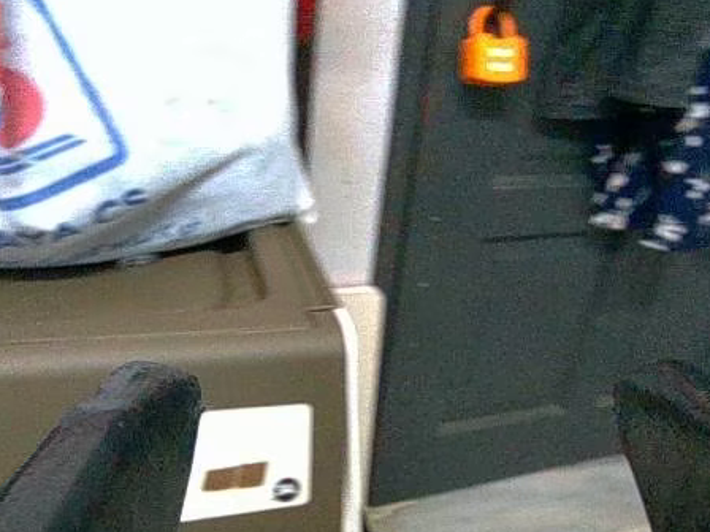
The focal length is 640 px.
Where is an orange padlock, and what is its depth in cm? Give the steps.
Position in the image: (492, 48)
Opposite edges: (493, 5), (493, 86)
Size in the image = 86 - 5 = 81 px
Real size ≈ 8.2 cm
Depth = focal length · real size / size in the image = 640 · 8.2 / 81 = 64.8 cm
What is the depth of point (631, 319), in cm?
104.0
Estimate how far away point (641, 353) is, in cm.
110.0
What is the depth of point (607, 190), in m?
0.842
